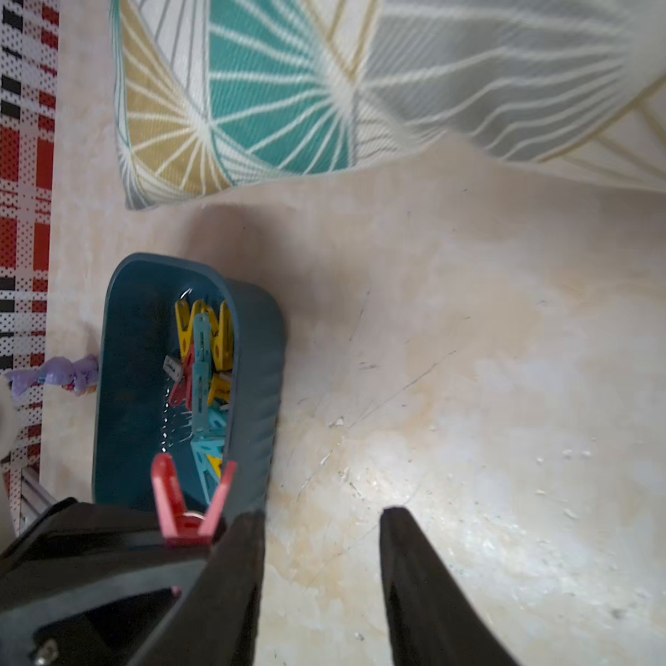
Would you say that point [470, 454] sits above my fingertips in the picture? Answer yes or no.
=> yes
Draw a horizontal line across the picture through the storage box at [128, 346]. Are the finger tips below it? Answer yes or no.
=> yes
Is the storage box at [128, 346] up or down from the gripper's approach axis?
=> down
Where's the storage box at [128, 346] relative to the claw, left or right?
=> left
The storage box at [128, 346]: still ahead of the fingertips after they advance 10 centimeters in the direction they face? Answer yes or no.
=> yes
